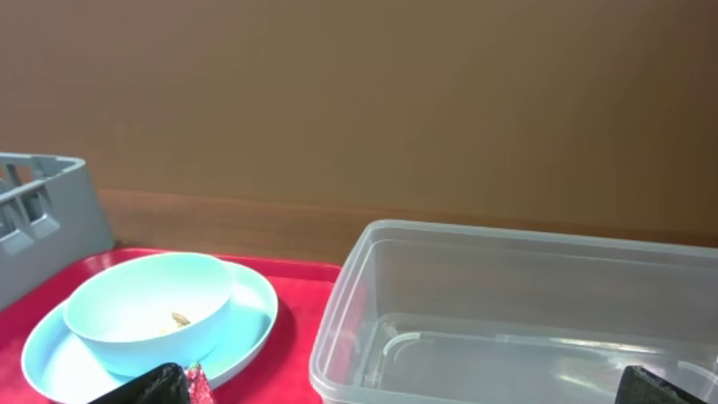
Hooking the plate at (63, 370) and towing it leftward across the picture would take it which way, toward the centre or away from the centre?
(1) toward the centre
(2) away from the centre
2
Where should a robot be, left or right of the pale teal bowl at (121, 307), to pull it away from the side edge of the picture it's nearest?
(1) right
(2) left
1
Does moving the pale teal bowl at (121, 307) to the image centre require increasing its x-coordinate?
(1) yes
(2) no
1
